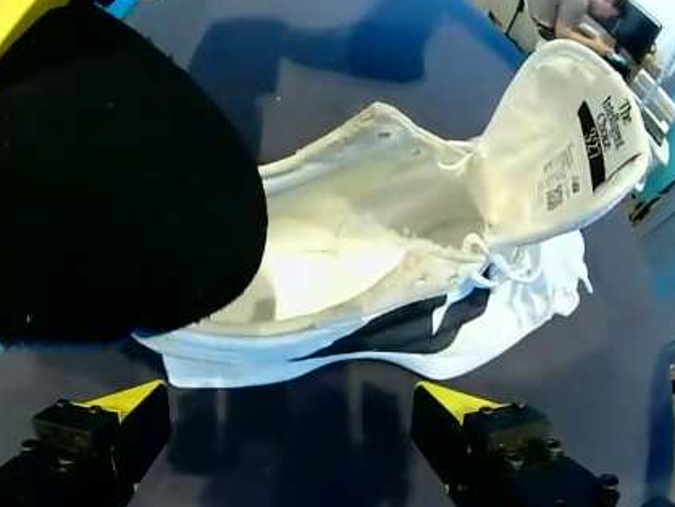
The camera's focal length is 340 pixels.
Question: How far away does pixel column 333, row 146 sit from the point where this was shot? In cm, please. Roughly is fine.
Answer: 13

Question: Along the viewing direction, how far away is the shoe located at column 425, row 252? In cm, please. Roughly is fine.
Answer: 10

Question: What's the as-the-crow-flies distance from the shoe located at column 425, row 252 to pixel column 247, row 67? In cm, please. Roughly is fine.
Answer: 31

